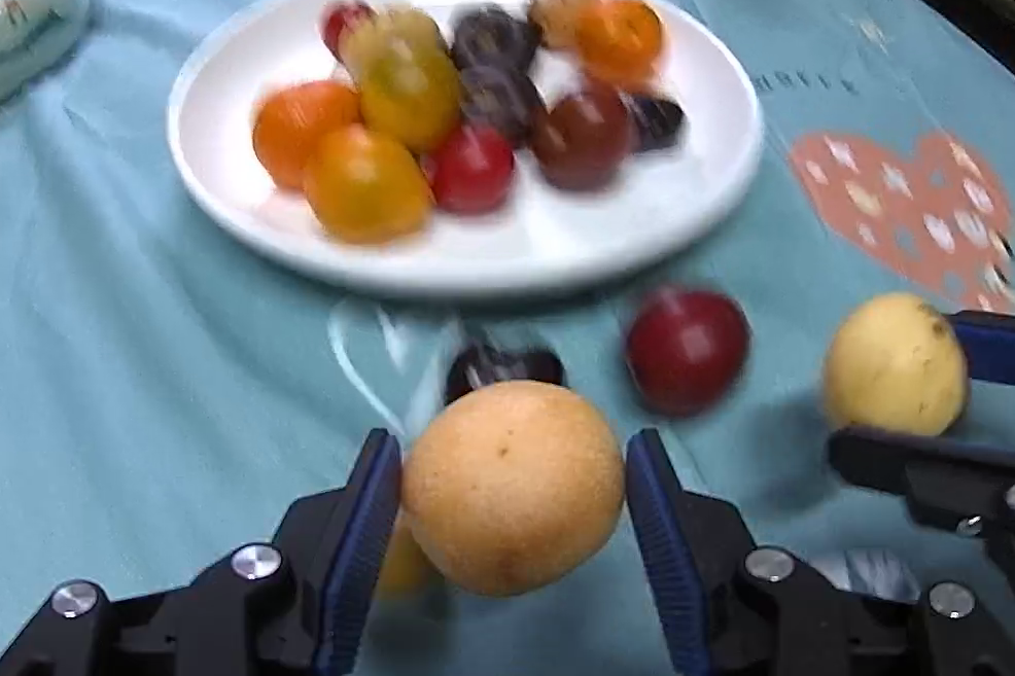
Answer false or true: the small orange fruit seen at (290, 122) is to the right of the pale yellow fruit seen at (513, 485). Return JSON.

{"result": "false"}

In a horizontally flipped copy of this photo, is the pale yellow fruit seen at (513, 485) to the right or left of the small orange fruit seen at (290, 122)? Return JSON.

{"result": "left"}

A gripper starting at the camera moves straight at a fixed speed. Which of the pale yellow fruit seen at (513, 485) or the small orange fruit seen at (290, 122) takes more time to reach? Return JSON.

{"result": "the small orange fruit"}

